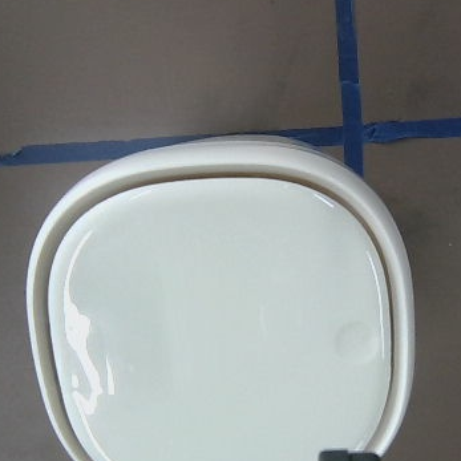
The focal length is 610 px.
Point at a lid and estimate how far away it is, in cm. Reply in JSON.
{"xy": [222, 299], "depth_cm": 20.3}
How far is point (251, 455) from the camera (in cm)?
21.8
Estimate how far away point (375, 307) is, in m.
0.20
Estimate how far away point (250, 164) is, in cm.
19.3
